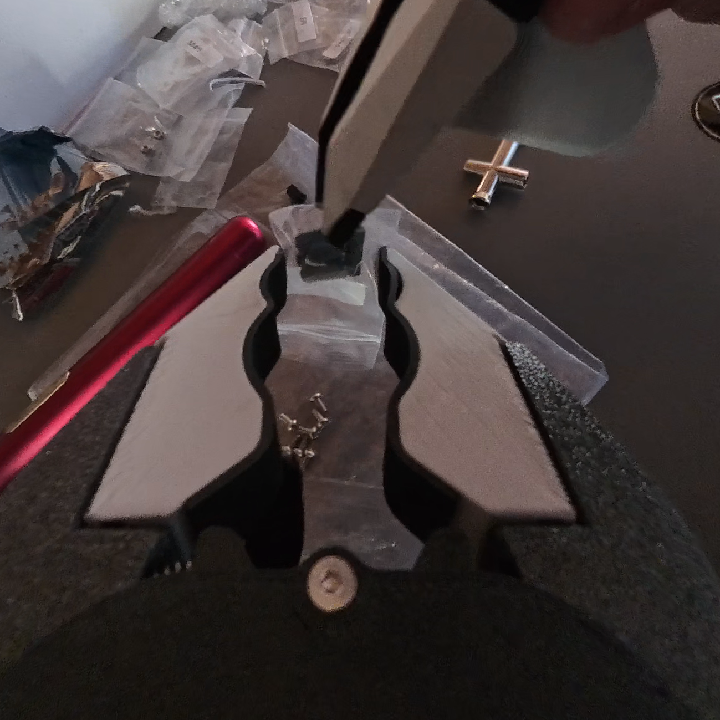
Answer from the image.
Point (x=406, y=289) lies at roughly 0.112 metres from the camera.
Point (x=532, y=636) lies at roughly 0.053 metres from the camera.
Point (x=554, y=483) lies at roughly 0.072 metres from the camera.
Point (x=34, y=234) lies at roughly 0.196 metres from the camera.
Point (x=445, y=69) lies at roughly 0.075 metres from the camera.
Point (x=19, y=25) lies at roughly 0.188 metres from the camera.
